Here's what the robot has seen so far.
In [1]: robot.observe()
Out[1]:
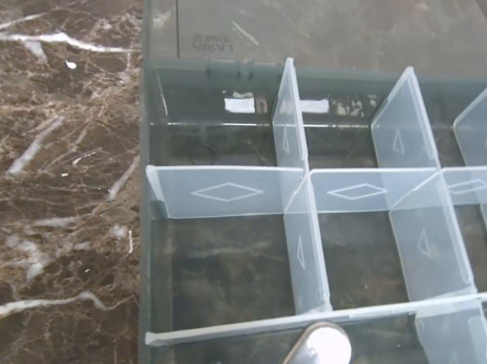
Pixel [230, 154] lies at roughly 22.7 cm from the camera.
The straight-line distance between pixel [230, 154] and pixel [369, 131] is 10.2 cm.
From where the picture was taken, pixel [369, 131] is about 24.3 cm away.
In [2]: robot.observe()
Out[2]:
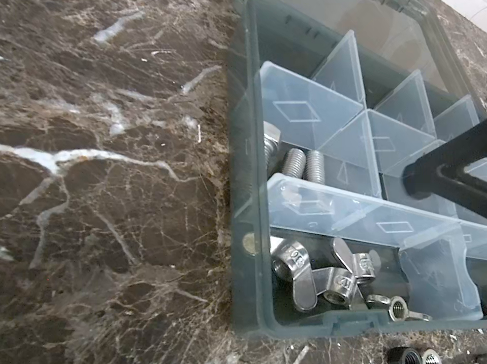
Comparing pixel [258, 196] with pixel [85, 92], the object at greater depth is pixel [85, 92].
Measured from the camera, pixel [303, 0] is 34.4 cm away.
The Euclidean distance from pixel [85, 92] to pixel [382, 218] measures 18.3 cm.
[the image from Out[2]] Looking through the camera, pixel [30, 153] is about 18.1 cm away.
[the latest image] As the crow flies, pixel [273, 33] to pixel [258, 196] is 13.6 cm.
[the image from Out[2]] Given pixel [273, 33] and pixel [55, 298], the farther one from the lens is pixel [273, 33].
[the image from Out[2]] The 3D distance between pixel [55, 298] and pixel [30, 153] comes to 6.7 cm.
